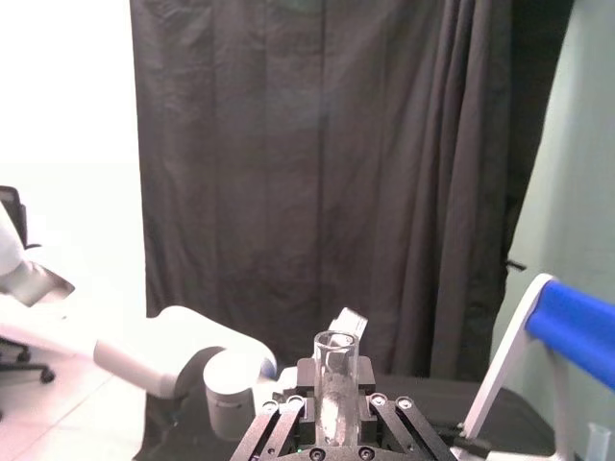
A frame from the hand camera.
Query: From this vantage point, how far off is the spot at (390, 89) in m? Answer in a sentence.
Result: The distance between the lens and the spot at (390, 89) is 1.134 metres.
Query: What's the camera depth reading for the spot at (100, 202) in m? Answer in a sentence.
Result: Looking through the camera, the spot at (100, 202) is about 2.066 metres away.
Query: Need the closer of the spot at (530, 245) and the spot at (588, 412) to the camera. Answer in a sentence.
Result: Looking at the spot at (530, 245) and the spot at (588, 412), the camera sits closer to the spot at (588, 412).
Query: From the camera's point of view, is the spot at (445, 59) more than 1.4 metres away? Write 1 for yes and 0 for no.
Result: 0
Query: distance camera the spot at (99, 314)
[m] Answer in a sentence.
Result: Relative to the camera, the spot at (99, 314) sits at a depth of 0.447 metres.
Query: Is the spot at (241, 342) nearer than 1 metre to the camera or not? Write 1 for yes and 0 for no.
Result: 1
